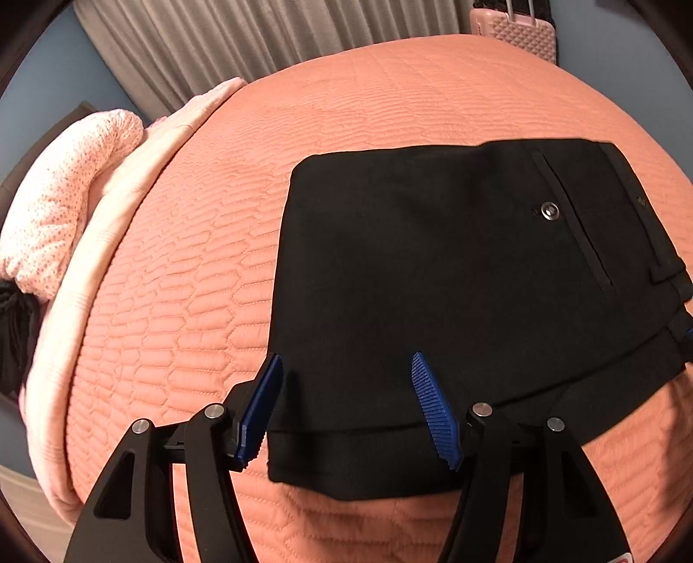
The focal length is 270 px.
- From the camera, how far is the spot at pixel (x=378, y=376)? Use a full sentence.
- Measured from the camera, the spot at pixel (x=378, y=376) is 13.8cm away.
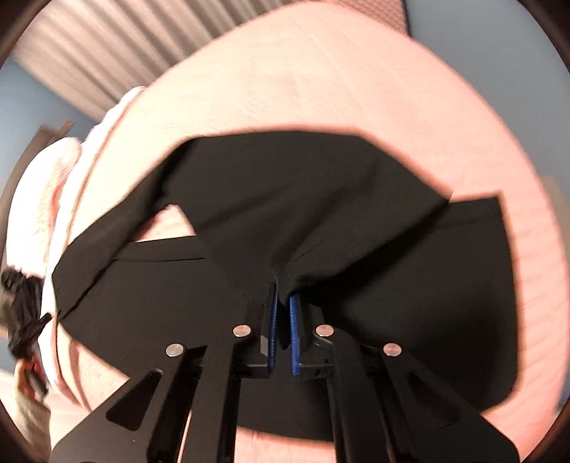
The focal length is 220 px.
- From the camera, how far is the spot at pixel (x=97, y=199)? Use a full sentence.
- Measured from the camera, the spot at pixel (x=97, y=199) is 45.6cm away.
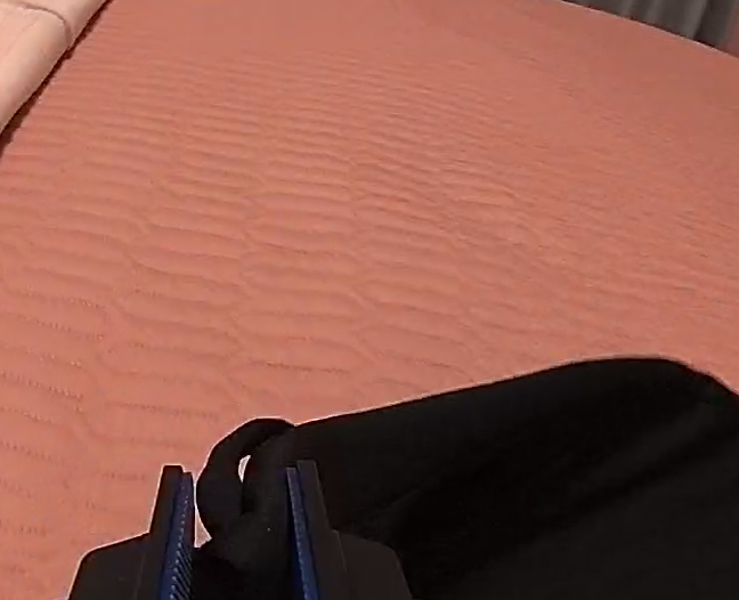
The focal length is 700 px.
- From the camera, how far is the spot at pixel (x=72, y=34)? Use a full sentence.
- Measured from the camera, the spot at pixel (x=72, y=34) is 52.4cm away.
